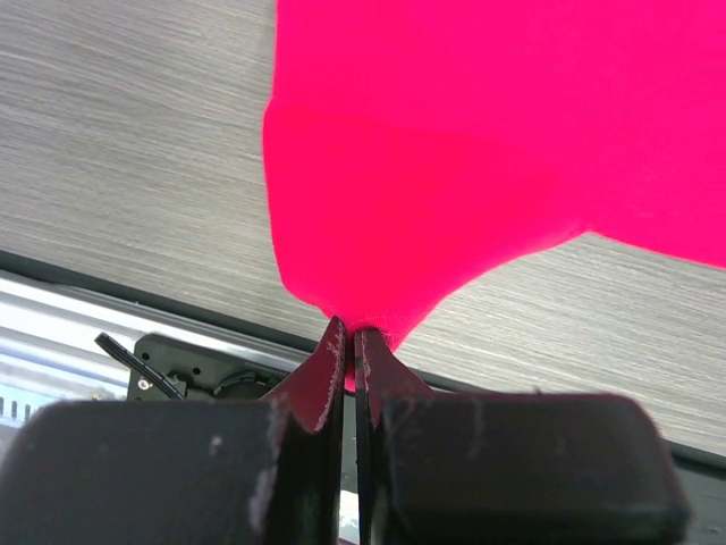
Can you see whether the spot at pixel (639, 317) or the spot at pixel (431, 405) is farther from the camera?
The spot at pixel (639, 317)

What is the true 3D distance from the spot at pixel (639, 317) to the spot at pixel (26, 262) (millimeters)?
Roughly 456 mm

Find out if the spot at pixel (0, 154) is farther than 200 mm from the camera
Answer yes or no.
Yes

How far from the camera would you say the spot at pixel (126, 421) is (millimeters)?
Roughly 33 mm

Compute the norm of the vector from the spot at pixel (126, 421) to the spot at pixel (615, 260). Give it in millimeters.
Roughly 338 mm

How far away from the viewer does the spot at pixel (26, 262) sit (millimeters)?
Roughly 333 mm

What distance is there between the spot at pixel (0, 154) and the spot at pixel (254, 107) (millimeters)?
Roughly 184 mm

